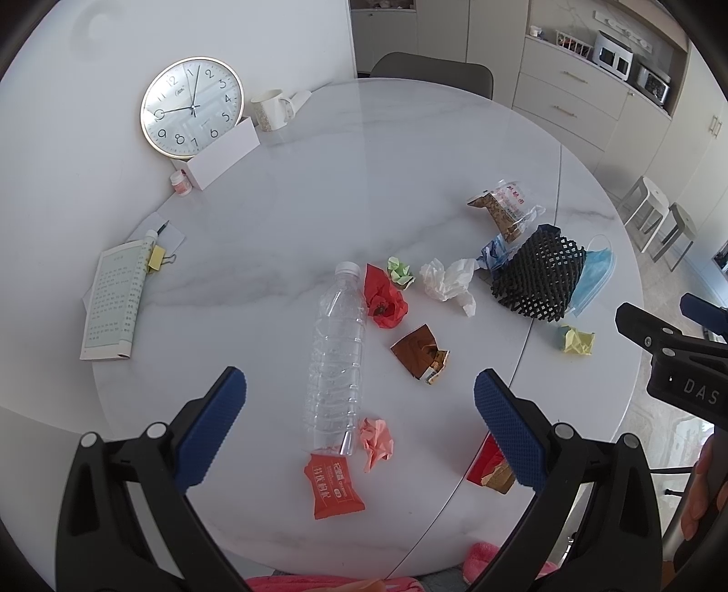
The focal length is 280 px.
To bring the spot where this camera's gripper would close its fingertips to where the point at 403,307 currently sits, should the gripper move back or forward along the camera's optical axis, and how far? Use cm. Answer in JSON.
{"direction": "forward", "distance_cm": 16.6}

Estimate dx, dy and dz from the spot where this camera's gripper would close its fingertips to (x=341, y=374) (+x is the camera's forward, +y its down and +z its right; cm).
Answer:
(19.5, 5.8, -2.1)

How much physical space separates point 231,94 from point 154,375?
62.3cm

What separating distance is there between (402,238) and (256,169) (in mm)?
374

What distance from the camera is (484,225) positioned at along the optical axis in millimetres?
416

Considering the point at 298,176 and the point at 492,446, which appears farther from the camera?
the point at 298,176

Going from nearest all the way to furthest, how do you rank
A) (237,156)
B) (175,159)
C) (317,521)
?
1. (317,521)
2. (175,159)
3. (237,156)

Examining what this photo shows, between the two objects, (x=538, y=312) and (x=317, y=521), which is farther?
(x=538, y=312)

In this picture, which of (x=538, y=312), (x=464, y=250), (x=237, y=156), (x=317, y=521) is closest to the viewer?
(x=317, y=521)

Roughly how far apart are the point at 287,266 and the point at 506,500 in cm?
44.0

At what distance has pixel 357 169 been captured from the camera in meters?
0.503

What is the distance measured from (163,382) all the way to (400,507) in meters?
0.368

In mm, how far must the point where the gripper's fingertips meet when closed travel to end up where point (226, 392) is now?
63

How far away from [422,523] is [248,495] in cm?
21.0

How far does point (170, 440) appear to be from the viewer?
0.202ft

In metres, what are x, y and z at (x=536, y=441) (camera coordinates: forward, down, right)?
(0.063, 0.043, 0.053)

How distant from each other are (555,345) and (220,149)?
2.411 ft

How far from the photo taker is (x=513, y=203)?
0.382 m

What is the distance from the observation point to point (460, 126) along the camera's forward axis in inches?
22.54

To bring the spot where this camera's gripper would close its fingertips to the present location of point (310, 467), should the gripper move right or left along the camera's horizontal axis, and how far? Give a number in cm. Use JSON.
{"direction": "left", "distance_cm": 5.4}

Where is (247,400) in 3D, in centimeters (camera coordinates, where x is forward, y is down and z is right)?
(31.7, 13.2, -14.1)

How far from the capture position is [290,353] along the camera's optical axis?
34.4 centimetres

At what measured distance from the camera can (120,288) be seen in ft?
1.290

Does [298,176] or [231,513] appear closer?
[231,513]

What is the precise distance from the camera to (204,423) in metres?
0.075

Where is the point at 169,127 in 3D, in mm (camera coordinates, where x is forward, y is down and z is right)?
(430, -378, -422)

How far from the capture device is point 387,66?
2.588ft
